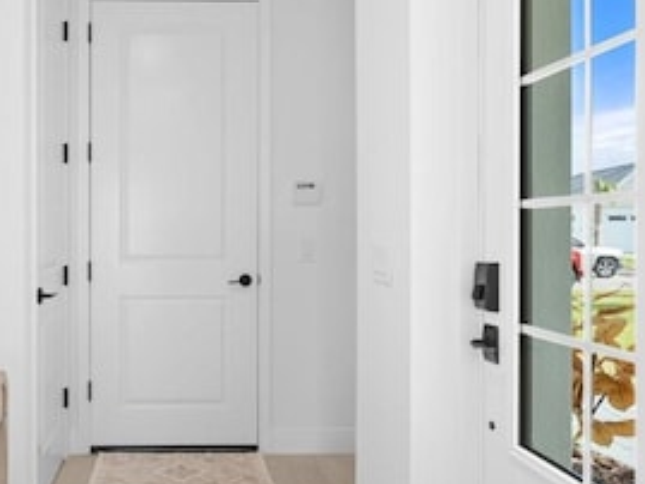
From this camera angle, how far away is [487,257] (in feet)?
7.62

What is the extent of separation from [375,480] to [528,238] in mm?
992

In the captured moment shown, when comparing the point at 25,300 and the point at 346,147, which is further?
the point at 346,147

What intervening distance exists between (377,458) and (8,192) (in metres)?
1.51

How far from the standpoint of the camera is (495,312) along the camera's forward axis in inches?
89.9

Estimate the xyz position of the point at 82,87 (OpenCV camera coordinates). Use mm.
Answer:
(-1197, -774, 4141)

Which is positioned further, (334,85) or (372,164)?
(334,85)

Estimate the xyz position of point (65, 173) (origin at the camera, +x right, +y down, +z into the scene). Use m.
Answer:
(-1.25, -0.33, 4.03)

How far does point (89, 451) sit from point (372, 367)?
6.74 ft

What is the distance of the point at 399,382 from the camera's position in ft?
8.03

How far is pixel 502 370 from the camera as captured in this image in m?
2.24

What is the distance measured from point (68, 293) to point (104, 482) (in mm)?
935

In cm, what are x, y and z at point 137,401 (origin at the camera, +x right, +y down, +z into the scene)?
(-94, 81, 427)

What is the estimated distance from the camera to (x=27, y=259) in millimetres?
2949

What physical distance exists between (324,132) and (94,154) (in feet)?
3.87

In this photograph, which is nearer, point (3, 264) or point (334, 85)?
point (3, 264)

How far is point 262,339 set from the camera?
14.3 ft

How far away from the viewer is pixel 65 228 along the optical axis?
4.00 m

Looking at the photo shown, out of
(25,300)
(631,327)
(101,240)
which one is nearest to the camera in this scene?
(631,327)

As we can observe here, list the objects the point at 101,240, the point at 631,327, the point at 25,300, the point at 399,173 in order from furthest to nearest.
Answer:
the point at 101,240 → the point at 25,300 → the point at 399,173 → the point at 631,327

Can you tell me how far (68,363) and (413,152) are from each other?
2401mm

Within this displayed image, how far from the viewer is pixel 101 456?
4123mm

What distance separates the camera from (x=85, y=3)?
163 inches
